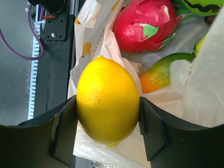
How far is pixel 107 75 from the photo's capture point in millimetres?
119

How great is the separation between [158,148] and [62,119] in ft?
0.216

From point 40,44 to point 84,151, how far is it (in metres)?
0.318

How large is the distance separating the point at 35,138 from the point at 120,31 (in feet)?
0.669

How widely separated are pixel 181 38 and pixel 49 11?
1.062 feet

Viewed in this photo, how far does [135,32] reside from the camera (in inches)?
8.39

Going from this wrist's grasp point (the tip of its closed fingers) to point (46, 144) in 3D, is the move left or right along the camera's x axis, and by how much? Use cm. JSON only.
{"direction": "left", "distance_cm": 3.2}

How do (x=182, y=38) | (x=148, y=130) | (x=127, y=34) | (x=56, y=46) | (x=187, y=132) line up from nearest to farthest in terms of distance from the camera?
(x=187, y=132) < (x=148, y=130) < (x=127, y=34) < (x=182, y=38) < (x=56, y=46)

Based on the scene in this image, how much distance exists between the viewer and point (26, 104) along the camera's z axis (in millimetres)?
404

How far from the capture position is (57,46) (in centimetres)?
36.6

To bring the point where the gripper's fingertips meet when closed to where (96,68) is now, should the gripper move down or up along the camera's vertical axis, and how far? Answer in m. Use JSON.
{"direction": "up", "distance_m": 0.032}

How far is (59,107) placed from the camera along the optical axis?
0.354ft

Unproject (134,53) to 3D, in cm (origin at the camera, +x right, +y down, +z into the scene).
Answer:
(4.7, -6.3, 29.1)

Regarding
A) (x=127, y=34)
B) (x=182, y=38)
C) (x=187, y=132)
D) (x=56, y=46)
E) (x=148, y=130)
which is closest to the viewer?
(x=187, y=132)

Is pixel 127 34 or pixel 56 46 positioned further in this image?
pixel 56 46

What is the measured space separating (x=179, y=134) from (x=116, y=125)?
64 mm

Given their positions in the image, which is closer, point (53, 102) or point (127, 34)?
point (127, 34)

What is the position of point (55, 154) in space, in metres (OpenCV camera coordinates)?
(-0.034, 0.042, 0.081)

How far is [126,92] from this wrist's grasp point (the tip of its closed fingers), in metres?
0.035

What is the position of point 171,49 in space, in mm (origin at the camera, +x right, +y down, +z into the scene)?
(116, -68, 268)

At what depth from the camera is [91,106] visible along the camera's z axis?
0.116m

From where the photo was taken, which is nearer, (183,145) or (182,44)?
(183,145)

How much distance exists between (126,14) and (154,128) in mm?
186

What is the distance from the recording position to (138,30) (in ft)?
0.689

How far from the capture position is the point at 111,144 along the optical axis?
127 millimetres

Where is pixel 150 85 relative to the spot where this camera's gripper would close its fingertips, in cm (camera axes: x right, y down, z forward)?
(6.7, -1.4, 8.3)

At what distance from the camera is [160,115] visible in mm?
93
